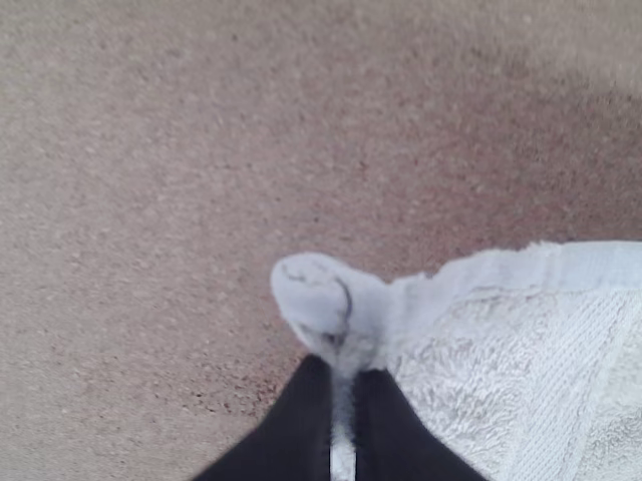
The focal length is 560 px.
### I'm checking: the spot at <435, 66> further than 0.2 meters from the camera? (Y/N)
N

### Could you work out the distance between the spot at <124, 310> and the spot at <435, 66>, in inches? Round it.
As the crow flies, the spot at <124, 310> to the spot at <435, 66> is 4 inches.

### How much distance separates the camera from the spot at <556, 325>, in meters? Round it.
From the lens, the spot at <556, 325> is about 0.13 meters away.

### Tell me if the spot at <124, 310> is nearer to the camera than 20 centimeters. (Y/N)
Y

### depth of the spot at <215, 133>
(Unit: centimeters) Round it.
The spot at <215, 133> has a depth from the camera of 12 centimeters.

